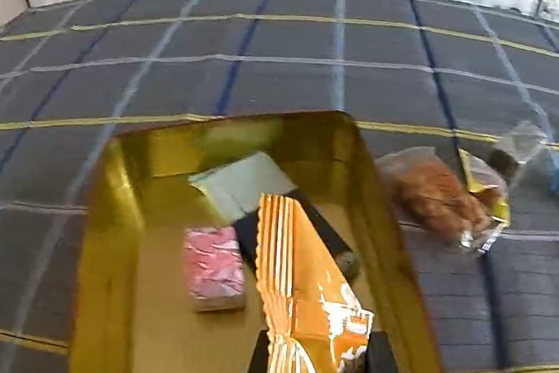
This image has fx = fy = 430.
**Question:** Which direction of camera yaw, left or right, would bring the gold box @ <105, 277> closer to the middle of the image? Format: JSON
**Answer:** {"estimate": "left"}

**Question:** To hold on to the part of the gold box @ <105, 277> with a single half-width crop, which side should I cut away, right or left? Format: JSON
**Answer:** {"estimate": "right"}

